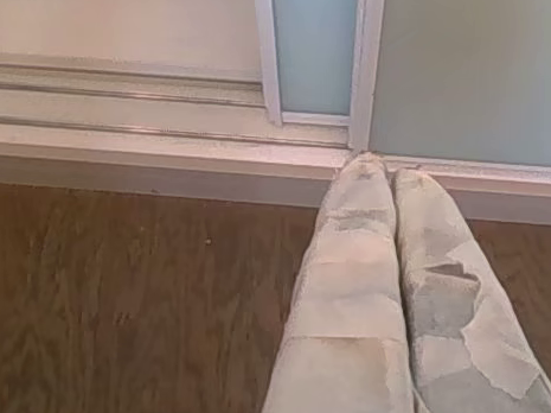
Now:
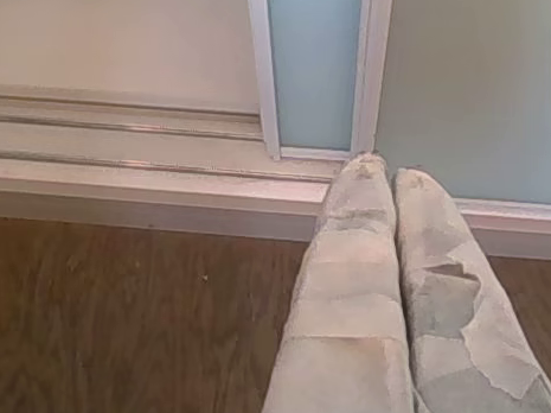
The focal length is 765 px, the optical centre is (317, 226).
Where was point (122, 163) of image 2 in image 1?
[126, 128]
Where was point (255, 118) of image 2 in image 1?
[257, 86]
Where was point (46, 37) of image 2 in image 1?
[52, 7]
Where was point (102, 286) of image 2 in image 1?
[107, 249]
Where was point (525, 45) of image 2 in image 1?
[518, 0]
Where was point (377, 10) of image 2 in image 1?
out of view
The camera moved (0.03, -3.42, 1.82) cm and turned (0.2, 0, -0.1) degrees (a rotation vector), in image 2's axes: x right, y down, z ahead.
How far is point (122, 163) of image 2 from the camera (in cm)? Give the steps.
Same point in image 1: (126, 128)
Lens distortion: small
Without the rotation = (126, 128) rotated by (-0.2, 0, 0.1) degrees = (126, 130)
Parallax in y = 130 − 163 = -33 px
Pixels from centre = 130 − 226 = -96 px
Depth = (focal length × move down − pixels from centre × move ahead) ÷ parallax = (765 × (-3.42) − (-96) × 1.82) ÷ (-33) = (-2616.3 − (-174.72)) ÷ (-33) = -2441.58 ÷ (-33) = 74.0 cm
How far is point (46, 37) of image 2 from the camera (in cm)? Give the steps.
Same point in image 1: (52, 7)
Lens distortion: small
Without the rotation = (52, 7) rotated by (-0.2, 0, 0.1) degrees = (53, 9)
Parallax in y = 9 − 37 = -28 px
Pixels from centre = 9 − 226 = -217 px
Depth = (focal length × move down − pixels from centre × move ahead) ÷ parallax = (765 × (-3.42) − (-217) × 1.82) ÷ (-28) = (-2616.3 − (-394.94)) ÷ (-28) = -2221.36 ÷ (-28) = 79.3 cm
